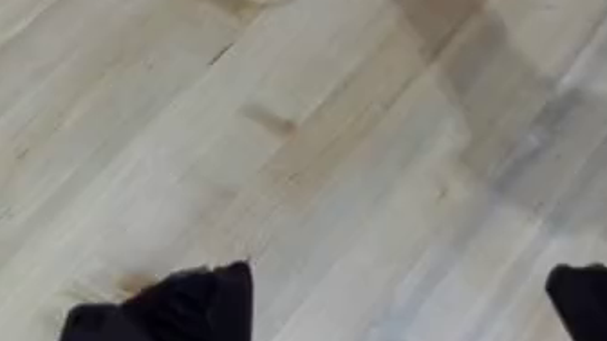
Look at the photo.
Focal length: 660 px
1. is point 456,331 closer than 110 centimeters to the camera
Return JSON.
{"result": true}
2. What distance is point 100,193 from the camera at, in cm? Return JSON.
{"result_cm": 49.0}
3. Given point 387,8 and point 392,224, return the one farther from the camera. Return JSON.
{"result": "point 387,8"}
4. Depth reading at point 20,154, in cm? Return JSON.
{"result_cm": 49.6}
